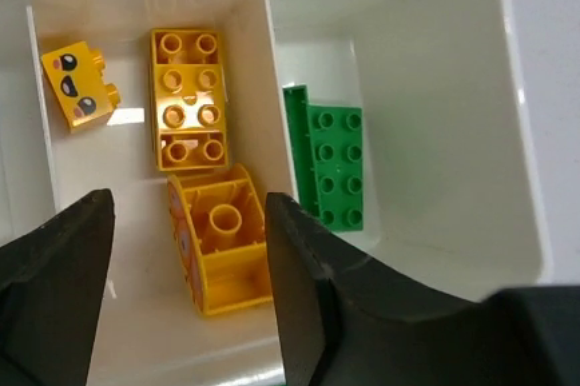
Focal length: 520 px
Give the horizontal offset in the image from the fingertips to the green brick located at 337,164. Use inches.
To line the gripper up with the green brick located at 337,164, it needs to move 2.6in right.
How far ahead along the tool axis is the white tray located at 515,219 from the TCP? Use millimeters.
The forward offset of the white tray located at 515,219 from the gripper's fingertips along the gripper's axis is 24mm.
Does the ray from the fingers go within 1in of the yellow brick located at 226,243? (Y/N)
N
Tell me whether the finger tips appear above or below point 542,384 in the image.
The finger tips appear above point 542,384 in the image.
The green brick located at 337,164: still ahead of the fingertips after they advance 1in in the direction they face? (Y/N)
Y
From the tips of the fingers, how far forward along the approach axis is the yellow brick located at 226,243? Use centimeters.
Depth-wise, along the approach, the yellow brick located at 226,243 lies in front of the fingers by 2.0cm.
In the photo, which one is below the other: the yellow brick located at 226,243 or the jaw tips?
The yellow brick located at 226,243 appears below the jaw tips in the photo.
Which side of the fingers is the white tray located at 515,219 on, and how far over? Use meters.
The left/right gap between the gripper fingers and the white tray located at 515,219 measures 0.123m right.
